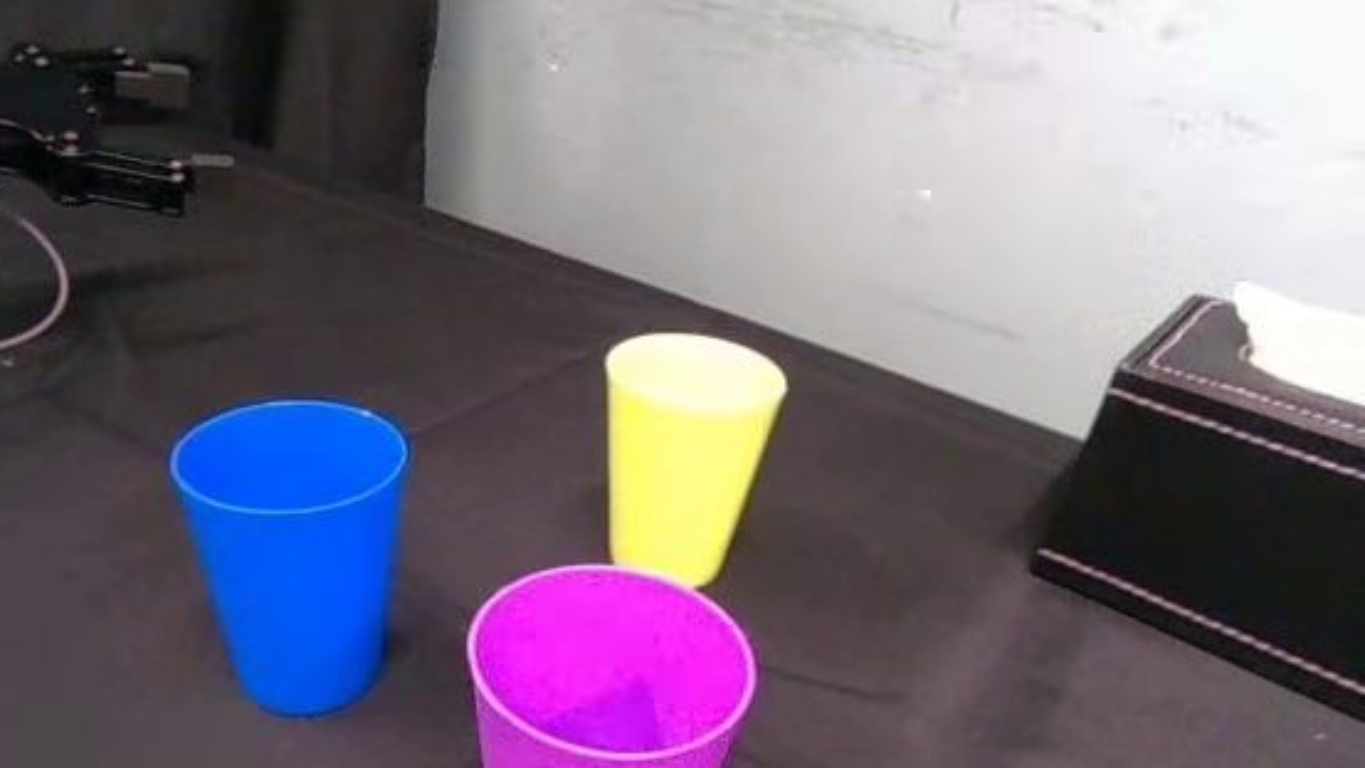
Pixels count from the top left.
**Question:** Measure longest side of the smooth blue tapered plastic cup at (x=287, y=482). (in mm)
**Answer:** I'd put the smooth blue tapered plastic cup at (x=287, y=482) at 94 millimetres.

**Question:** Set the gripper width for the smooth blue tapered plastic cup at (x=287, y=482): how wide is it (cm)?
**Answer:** Probably around 5.5 centimetres.

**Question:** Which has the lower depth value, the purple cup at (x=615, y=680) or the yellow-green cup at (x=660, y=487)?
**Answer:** The purple cup is in front.

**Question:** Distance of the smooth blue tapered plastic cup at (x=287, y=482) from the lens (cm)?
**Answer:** Maybe 30.7 centimetres.

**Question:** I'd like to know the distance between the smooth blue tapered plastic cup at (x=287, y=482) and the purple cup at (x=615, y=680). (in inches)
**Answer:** Just about 5.0 inches.

